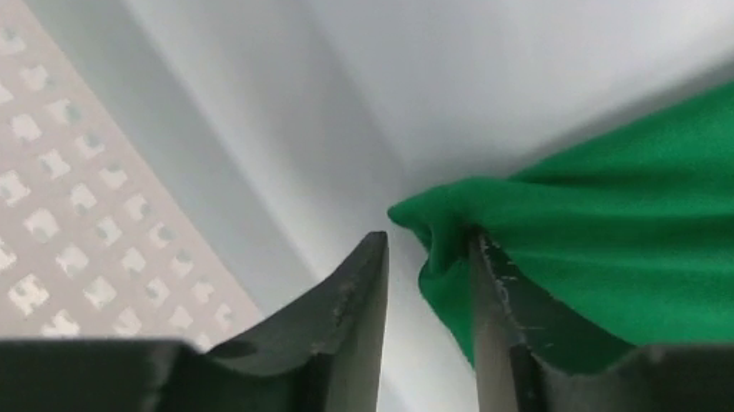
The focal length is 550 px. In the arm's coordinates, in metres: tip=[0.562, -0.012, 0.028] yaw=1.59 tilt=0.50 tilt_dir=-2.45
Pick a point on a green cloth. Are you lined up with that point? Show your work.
Green cloth: at (724, 216)
Going straight down, the gripper lands at: (428, 241)
Gap right in the image ≈ 0.071 m
Gap up in the image ≈ 0.017 m
Image right, in the arm's axes = (cos(yaw), sin(yaw)) = (cos(1.59), sin(1.59)) = (-0.019, 1.000)
Image up, in the arm's axes = (-sin(yaw), cos(yaw)) = (-1.000, -0.019)
Move = gap right * image right + gap up * image up = 0.071 * (-0.019, 1.000) + 0.017 * (-1.000, -0.019) = (-0.018, 0.071) m
Target = tip + move = (0.562, -0.012) + (-0.018, 0.071) = (0.544, 0.059) m
Distance to move = sqrt((-0.018)^2 + 0.071^2) = 0.073 m
Lined up (within 0.02 m)? 0.073 >= 0.02, so no
